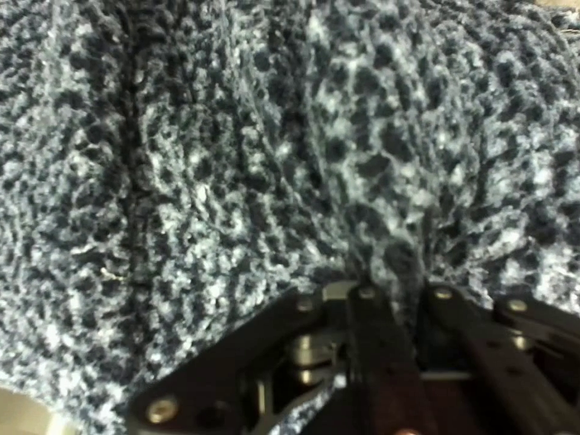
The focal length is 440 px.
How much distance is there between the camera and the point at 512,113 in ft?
0.538

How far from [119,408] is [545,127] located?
190 mm

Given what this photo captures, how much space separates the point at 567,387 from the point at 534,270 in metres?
0.061

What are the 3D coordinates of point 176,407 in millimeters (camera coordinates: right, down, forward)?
(-22, 37, 86)

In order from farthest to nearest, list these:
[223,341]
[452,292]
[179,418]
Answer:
1. [452,292]
2. [223,341]
3. [179,418]

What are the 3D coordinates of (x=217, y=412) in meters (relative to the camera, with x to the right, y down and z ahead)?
(-0.014, 0.038, 0.087)

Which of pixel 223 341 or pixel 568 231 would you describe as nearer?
pixel 223 341

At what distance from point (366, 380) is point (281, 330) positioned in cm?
2.9

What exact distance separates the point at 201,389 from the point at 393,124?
0.306 feet

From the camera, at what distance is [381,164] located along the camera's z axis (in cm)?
13.5

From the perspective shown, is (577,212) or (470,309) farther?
(577,212)

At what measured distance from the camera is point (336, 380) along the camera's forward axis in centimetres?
12.6

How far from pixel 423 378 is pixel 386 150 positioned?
0.225ft

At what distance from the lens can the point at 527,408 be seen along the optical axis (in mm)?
75

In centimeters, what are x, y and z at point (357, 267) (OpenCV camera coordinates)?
(2.1, 1.6, 13.9)

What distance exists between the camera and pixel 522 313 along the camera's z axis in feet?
0.376

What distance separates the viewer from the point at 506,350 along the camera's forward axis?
0.094 m

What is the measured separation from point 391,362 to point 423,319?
3.5cm

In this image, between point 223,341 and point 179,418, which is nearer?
point 179,418

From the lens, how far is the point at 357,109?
13.9cm

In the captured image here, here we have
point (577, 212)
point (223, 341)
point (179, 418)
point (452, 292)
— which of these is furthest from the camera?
point (577, 212)

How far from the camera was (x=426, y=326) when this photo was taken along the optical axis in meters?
0.121

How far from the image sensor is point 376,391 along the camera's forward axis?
3.20 inches
